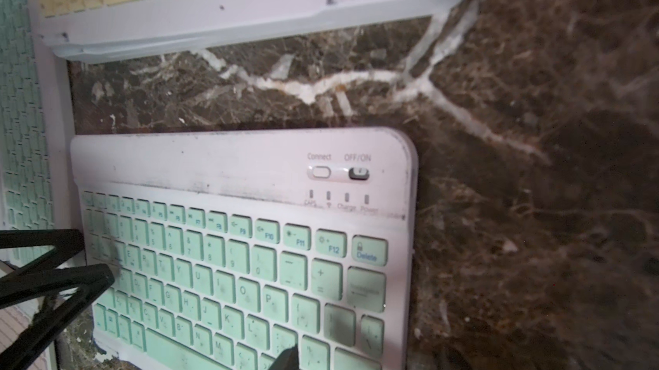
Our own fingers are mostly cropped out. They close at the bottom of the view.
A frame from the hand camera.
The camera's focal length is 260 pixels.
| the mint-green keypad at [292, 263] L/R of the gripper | Left. |
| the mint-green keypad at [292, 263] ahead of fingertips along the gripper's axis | 24 millimeters. |
